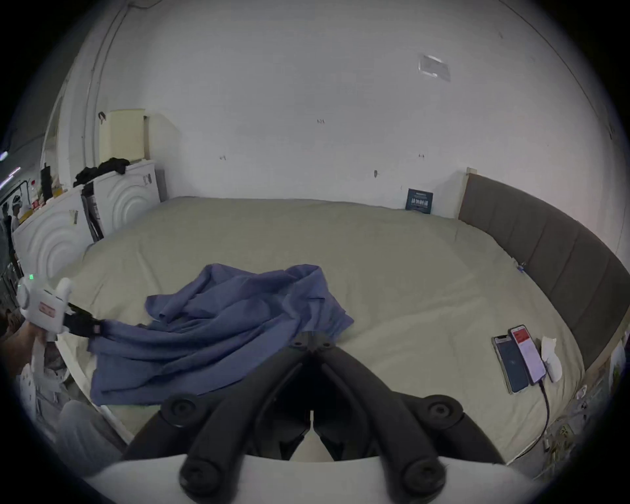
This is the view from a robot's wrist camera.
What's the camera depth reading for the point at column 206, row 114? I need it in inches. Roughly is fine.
35 inches.
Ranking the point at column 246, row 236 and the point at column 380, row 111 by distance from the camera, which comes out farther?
The point at column 380, row 111.
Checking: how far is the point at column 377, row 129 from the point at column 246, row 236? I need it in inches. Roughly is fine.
35 inches.
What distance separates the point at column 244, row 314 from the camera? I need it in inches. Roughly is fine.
10 inches.
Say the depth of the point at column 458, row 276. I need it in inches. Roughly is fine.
17 inches.
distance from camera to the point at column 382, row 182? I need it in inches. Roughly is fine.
40 inches.
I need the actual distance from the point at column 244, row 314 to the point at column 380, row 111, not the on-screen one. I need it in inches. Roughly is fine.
45 inches.
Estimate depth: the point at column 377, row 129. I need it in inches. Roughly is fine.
34 inches.
